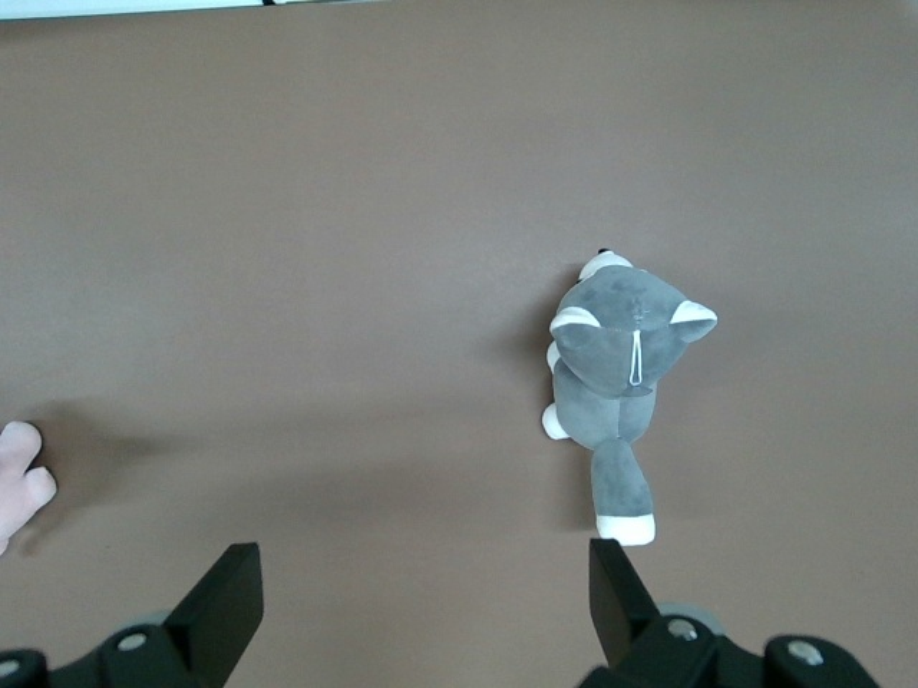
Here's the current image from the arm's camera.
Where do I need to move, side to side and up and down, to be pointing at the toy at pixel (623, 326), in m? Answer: right by 0.145 and up by 0.042
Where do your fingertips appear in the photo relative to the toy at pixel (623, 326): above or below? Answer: below
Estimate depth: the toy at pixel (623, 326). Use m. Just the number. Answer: 0.455
